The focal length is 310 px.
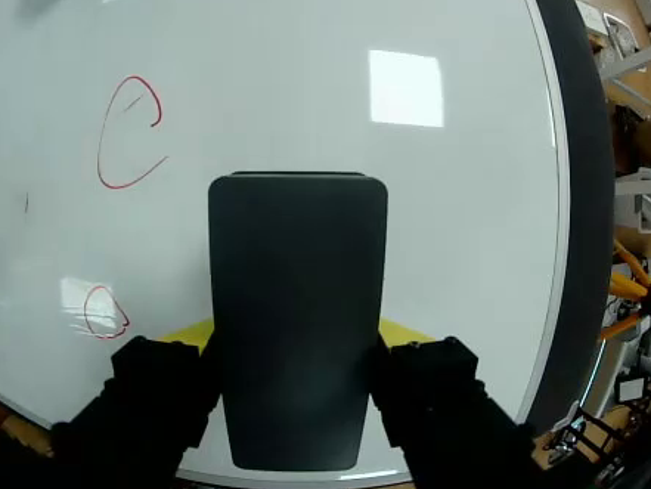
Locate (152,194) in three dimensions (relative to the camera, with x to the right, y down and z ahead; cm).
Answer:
(-11.0, -3.0, 17.5)

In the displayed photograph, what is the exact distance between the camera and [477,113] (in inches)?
7.46

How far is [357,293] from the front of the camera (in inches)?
3.46

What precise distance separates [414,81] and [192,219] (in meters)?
0.17

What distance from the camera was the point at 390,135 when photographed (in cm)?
18.5

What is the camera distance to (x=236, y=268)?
0.08 meters

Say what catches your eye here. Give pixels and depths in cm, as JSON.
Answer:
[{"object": "black eraser", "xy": [295, 293], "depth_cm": 8.6}]

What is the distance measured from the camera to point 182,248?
182 millimetres

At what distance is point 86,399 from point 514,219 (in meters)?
0.38

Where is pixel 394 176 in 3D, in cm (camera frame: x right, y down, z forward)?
(4.4, -4.2, 18.9)

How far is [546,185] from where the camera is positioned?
203 mm

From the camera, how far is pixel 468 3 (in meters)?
0.18

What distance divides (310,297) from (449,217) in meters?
0.14

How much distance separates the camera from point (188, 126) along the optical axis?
171 millimetres

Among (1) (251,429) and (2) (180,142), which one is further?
(2) (180,142)

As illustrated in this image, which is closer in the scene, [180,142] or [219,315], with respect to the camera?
[219,315]

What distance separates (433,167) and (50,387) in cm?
37.8
